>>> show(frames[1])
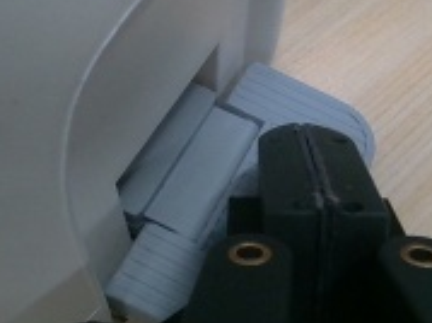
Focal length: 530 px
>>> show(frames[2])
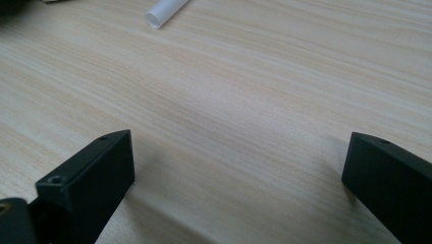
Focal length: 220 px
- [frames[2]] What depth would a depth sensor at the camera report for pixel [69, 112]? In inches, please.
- 4.5 inches.
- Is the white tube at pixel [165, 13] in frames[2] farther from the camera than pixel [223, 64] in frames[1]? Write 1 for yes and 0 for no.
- 1
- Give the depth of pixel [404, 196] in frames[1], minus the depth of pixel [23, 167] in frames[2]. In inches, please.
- 1.1 inches.
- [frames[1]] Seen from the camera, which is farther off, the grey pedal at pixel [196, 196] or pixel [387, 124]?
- Pixel [387, 124].
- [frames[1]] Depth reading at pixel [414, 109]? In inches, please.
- 5.8 inches.
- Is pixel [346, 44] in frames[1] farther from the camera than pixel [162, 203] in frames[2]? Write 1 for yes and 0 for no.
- 1
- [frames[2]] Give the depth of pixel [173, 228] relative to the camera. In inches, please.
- 3.5 inches.
